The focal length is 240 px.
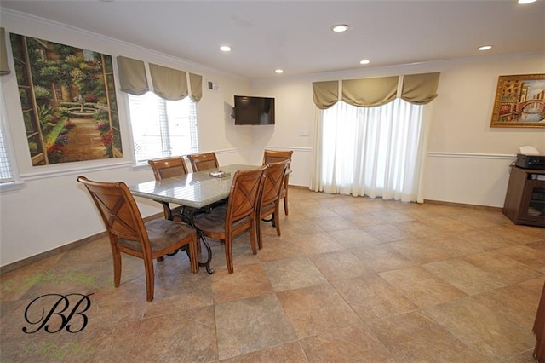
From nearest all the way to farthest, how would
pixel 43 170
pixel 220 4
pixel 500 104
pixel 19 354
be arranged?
pixel 19 354, pixel 220 4, pixel 43 170, pixel 500 104

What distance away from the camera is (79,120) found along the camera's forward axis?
2.65 metres

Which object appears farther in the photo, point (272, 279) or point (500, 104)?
point (500, 104)

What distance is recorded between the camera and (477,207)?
3939mm

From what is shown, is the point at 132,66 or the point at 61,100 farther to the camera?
the point at 132,66

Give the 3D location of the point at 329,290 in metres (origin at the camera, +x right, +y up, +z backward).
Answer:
(0.47, -0.90, -2.01)

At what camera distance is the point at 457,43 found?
9.76 feet

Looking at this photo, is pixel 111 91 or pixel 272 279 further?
pixel 111 91

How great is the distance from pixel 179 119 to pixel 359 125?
3179 mm

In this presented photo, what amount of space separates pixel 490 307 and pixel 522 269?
86cm

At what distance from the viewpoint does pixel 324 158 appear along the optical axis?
16.2 feet

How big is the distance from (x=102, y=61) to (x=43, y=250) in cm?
216

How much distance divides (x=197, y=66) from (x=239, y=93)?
1.19m

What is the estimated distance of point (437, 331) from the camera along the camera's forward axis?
160 cm

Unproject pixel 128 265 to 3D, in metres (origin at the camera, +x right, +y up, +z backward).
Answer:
(-1.43, -0.83, -2.40)

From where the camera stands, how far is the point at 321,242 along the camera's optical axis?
2852 mm

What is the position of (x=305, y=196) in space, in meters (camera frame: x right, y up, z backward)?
(0.64, -0.29, -4.75)

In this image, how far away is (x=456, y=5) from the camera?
2027 mm

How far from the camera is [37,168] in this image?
2412mm

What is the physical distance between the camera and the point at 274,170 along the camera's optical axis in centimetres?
253

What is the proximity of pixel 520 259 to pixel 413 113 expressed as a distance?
253cm

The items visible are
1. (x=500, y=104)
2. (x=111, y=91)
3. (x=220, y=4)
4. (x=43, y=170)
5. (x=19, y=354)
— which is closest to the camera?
(x=19, y=354)

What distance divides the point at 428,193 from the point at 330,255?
9.04 ft
